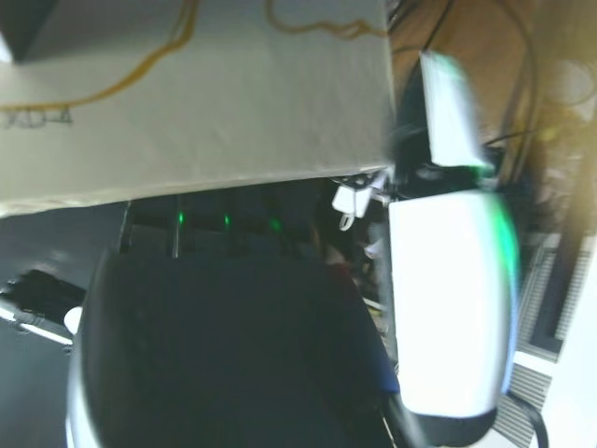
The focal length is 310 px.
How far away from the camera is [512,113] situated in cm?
47.6

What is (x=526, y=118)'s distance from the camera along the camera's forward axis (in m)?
0.473

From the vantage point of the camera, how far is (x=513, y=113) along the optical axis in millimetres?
476
